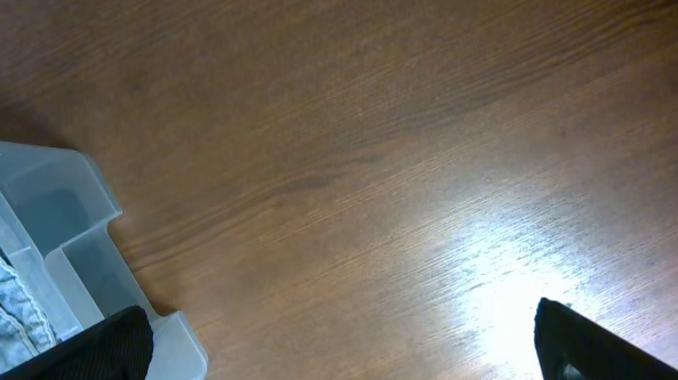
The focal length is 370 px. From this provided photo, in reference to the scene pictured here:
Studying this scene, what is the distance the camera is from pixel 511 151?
1.114ft

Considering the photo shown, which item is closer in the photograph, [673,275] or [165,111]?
[165,111]

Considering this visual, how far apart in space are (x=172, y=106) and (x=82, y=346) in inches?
10.97

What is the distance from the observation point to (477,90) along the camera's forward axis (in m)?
0.330

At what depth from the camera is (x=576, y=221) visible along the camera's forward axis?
0.353m

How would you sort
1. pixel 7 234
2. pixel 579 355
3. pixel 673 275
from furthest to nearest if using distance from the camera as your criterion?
pixel 673 275
pixel 7 234
pixel 579 355

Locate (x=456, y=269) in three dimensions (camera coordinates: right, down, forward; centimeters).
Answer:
(11.0, 7.5, 35.1)

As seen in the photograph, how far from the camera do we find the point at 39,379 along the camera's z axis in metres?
0.061

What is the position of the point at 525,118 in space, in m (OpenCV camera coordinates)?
(0.167, -0.065, 0.336)

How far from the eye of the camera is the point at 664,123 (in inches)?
13.63

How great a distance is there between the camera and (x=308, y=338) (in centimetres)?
35.0

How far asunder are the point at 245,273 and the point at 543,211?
0.925 ft

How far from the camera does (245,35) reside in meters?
0.310

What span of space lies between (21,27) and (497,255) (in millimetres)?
459

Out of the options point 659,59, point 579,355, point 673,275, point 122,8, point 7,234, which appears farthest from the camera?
point 673,275

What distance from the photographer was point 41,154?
267 mm

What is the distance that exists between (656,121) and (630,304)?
6.92 inches

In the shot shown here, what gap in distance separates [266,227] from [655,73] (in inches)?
14.76

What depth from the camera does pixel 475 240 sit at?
348 millimetres

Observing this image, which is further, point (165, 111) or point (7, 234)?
point (165, 111)

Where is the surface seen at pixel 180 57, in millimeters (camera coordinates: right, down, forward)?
(-134, -112, 308)

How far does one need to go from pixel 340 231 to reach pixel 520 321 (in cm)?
19.8
